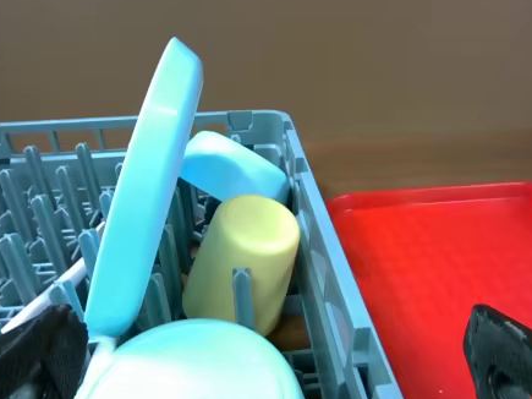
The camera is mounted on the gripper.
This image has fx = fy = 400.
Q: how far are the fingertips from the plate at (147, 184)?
10.3 centimetres

